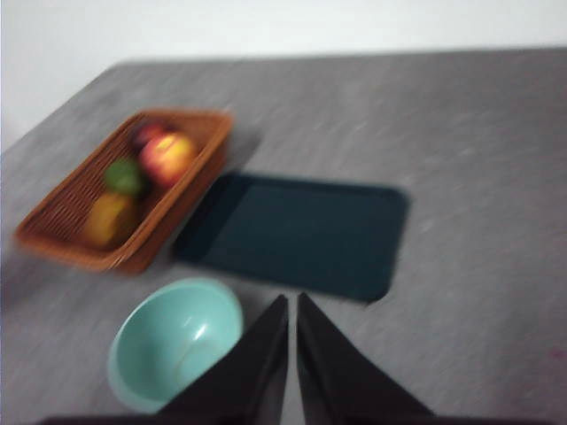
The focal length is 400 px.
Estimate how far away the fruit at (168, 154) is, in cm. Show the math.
Real size ≈ 7.3 cm
Endpoints: (150, 177), (184, 135)
Size in pixels = √((184 − 150)² + (177 − 135)²) = 54 px
Depth = focal length × real size / size in pixels = 400 × 7.3 / 54 = 54.1 cm
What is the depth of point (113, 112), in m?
0.80
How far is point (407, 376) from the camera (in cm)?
34.2
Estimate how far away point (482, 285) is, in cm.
38.1
